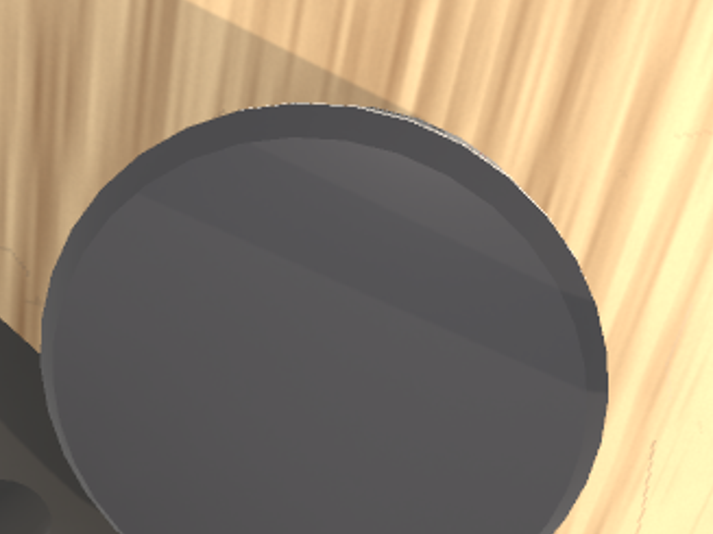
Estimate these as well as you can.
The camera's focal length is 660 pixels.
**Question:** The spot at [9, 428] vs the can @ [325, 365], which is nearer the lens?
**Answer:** The can @ [325, 365]

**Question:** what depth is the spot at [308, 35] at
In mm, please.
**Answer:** Approx. 119 mm

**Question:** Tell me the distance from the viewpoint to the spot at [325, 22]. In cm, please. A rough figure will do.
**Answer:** Approx. 12 cm

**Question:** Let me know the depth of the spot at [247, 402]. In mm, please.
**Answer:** Approx. 96 mm

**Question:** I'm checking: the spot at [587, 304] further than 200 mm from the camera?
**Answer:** No

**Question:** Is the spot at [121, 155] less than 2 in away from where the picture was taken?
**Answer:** No

